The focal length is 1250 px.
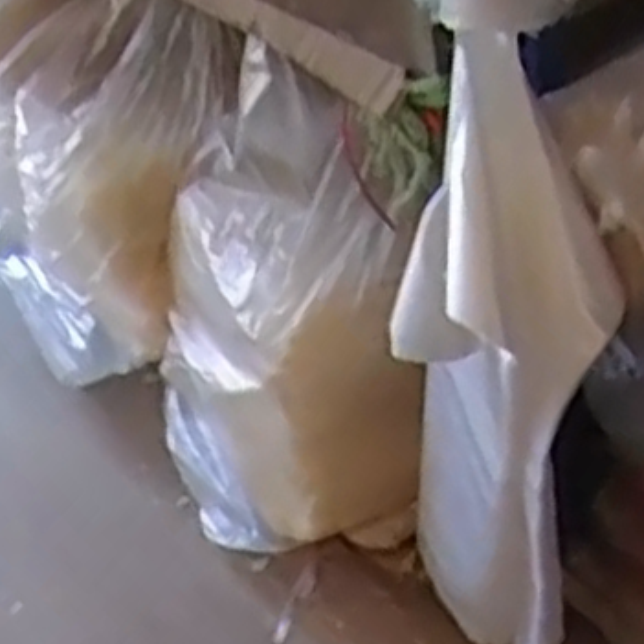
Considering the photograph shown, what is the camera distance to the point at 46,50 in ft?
5.297

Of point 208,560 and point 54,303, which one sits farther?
point 54,303

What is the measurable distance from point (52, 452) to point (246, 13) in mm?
642

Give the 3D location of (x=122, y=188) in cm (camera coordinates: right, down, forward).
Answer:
(-22.1, -14.7, 143.6)

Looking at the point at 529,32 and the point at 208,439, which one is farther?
the point at 208,439

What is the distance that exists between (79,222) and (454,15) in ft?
2.609

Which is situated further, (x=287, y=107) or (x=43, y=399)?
(x=43, y=399)

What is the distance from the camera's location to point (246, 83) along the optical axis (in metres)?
1.285

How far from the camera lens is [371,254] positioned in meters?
1.180

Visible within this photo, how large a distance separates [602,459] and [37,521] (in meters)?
0.687

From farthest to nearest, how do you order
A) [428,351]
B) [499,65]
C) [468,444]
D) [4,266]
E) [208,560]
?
[4,266], [208,560], [468,444], [428,351], [499,65]

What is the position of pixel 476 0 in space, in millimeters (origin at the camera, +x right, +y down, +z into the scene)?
(94, -193, 769)

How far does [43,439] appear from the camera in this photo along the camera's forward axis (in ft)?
5.073

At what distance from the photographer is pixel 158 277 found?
1.468 metres

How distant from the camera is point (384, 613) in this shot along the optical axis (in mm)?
1255

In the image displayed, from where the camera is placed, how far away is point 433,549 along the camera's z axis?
1.117m

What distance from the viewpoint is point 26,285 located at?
63.10 inches

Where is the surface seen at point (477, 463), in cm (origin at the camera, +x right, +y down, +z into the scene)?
(12.2, 11.1, 97.2)

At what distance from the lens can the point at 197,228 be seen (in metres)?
1.355

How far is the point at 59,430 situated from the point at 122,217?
0.286 m

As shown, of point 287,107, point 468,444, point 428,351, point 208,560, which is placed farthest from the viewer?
point 208,560

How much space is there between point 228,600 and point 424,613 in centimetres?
20.5

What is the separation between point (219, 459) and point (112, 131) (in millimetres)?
386
